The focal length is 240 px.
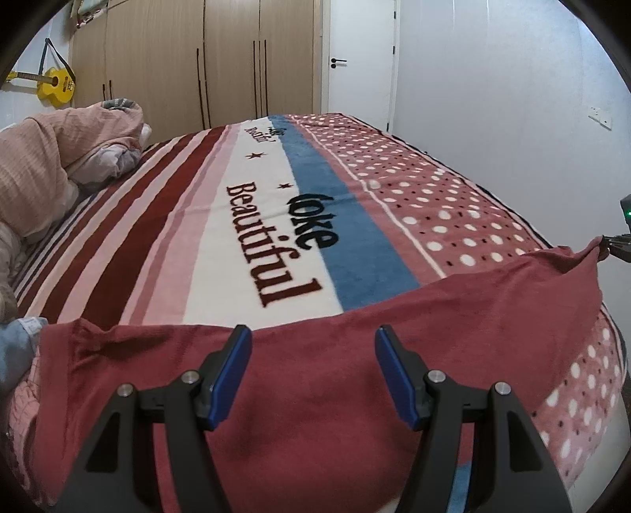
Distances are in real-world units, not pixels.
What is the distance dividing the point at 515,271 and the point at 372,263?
181 millimetres

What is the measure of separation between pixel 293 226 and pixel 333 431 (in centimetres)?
23.9

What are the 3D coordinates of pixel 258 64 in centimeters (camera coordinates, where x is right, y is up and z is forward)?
(-41.6, 151.4, 130.8)

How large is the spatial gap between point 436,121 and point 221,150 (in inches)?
81.75

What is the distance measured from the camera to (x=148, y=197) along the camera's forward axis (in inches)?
16.21

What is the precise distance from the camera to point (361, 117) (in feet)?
7.639

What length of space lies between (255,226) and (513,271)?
0.326 metres

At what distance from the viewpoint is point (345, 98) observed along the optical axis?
213.3 cm

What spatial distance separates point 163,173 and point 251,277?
51.7 cm

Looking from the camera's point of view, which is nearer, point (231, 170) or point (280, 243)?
point (280, 243)

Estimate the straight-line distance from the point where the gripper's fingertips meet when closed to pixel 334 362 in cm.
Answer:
3.4

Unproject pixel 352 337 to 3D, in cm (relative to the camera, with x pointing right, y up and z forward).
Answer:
(2.7, -5.0, 16.4)

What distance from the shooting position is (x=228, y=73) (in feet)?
4.251

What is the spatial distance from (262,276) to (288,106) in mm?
1884

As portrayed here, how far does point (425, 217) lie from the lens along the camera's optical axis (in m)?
0.304

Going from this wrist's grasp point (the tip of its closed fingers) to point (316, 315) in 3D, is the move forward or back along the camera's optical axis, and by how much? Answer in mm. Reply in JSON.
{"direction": "forward", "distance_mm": 67}

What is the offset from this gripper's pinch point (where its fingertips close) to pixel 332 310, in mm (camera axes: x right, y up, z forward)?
(16, -3, 71)

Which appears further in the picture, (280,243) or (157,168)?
(157,168)

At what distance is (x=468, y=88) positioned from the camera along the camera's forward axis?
4.017 feet

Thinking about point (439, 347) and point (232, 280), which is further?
point (232, 280)

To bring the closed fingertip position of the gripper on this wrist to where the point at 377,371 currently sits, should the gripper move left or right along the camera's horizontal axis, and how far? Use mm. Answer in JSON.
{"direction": "right", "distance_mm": 39}

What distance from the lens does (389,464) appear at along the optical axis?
0.283ft

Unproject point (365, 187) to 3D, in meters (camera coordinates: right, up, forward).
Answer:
(0.085, 0.130, 0.380)

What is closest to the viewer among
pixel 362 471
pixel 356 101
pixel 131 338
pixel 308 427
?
pixel 362 471

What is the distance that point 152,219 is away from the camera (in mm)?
333

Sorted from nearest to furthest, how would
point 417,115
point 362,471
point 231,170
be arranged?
point 362,471 → point 231,170 → point 417,115

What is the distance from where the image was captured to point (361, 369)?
0.447 ft
